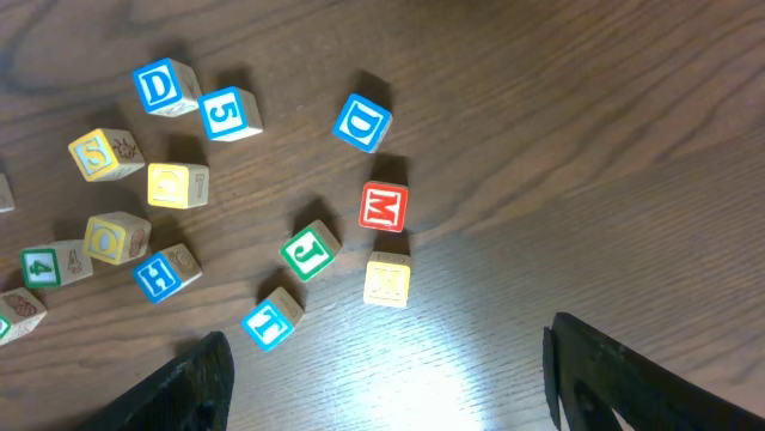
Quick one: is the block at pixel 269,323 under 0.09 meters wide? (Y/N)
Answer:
Y.
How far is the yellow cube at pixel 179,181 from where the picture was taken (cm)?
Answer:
27.5 centimeters.
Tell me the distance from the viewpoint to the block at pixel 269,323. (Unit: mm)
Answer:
283 millimeters.
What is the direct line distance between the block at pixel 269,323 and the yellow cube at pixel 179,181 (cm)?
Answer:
12.1 centimeters.
